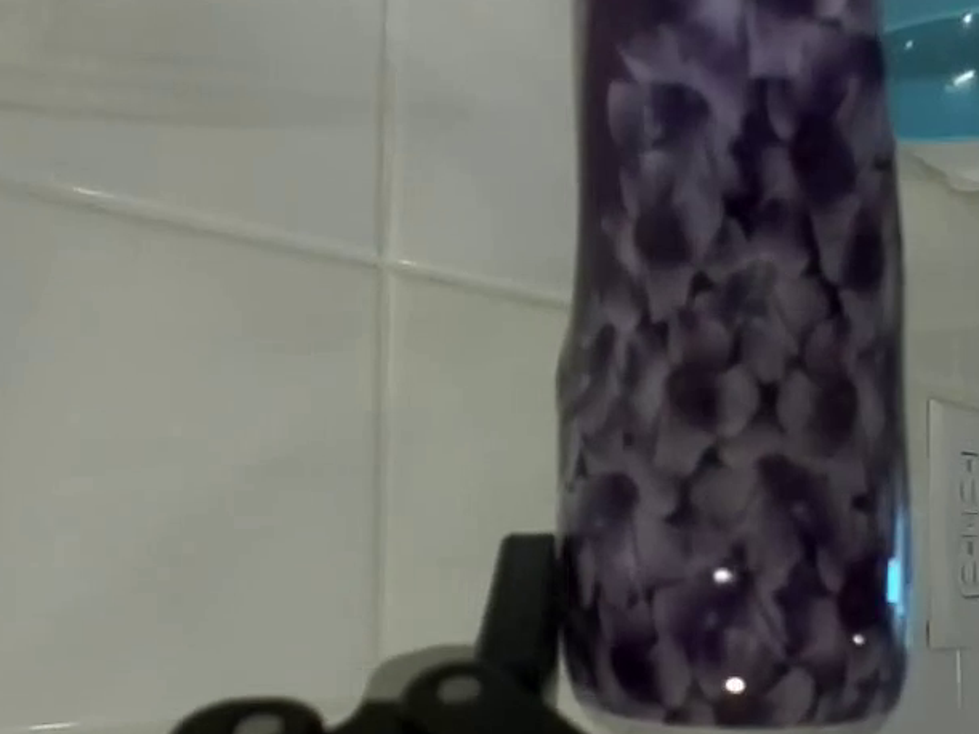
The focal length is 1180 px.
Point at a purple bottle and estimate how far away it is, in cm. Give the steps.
Position in the image: (728, 380)
Edges: (568, 335), (900, 331)
Size in the image = sqrt((900 - 568)^2 + (335 - 331)^2) = 332 px
Real size: about 4.1 cm
Distance = focal length * real size / size in the image = 1180 * 4.1 / 332 = 14.6 cm
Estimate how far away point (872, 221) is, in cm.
14.1
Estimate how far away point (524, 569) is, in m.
0.145
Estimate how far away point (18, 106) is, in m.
0.236
